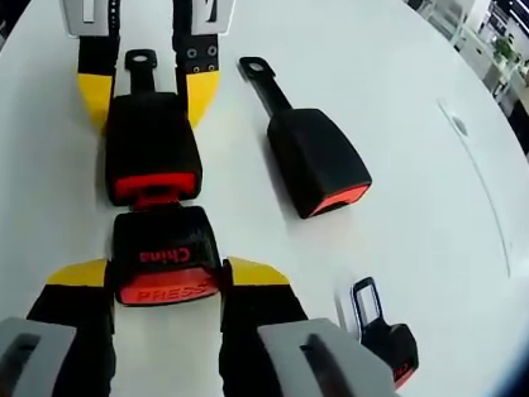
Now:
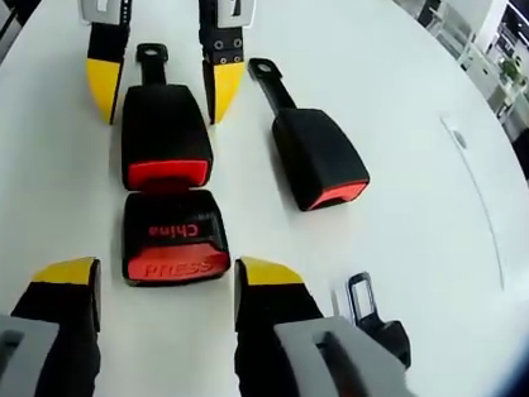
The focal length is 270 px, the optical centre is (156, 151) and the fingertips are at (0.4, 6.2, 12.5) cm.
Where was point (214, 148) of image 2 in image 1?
[202, 159]
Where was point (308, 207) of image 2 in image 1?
[308, 215]
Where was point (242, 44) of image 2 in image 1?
[217, 52]
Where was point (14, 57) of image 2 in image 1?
out of view
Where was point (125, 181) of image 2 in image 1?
[112, 197]
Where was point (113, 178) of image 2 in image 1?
[101, 194]
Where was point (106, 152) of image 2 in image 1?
[93, 168]
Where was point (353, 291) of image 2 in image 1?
[358, 297]
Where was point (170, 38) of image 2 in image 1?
[159, 43]
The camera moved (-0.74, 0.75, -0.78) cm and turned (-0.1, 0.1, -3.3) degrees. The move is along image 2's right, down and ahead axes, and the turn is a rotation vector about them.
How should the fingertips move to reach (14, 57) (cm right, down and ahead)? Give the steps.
In image 1: out of view, so can't triangulate
Depth ≈ 25.2 cm
Right of the camera ≈ -15.5 cm
Down from the camera ≈ -10.3 cm
From the fingertips = (right, down, depth) − fingertips = (-15.5, -10.3, 25.2) − (0.4, 6.2, 12.5) = (-15.9, -16.5, 12.7) cm
Between the fingers? no
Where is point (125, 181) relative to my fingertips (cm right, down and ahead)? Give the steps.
In image 1: (112, 197)
Lens distortion: small
With the camera's turn undone = (112, 197) rotated by (0.1, -0.1, 3.3) degrees = (109, 194)
Parallax in x = 109 − 125 = -16 px
Pixels from centre = 109 − 156 = -47 px
Depth = (focal length × move right − pixels from centre × move ahead) / parallax = (270 × (-0.74) − (-47) × (-0.78)) / (-16) = (-199.8 − 36.66) / (-16) = -236.46 / (-16) = 14.8 cm
Right of the camera = (x − centre x) × depth / focal length = (125 − 156) × 14.8 / 270 = -1.7 cm
Down from the camera = (y − centre y) × depth / focal length = (181 − 151) × 14.8 / 270 = 1.6 cm
From the fingertips = (right, down, depth) − fingertips = (-1.7, 1.6, 14.8) − (0.4, 6.2, 12.5) = (-2.1, -4.6, 2.3) cm
Between the fingers? no
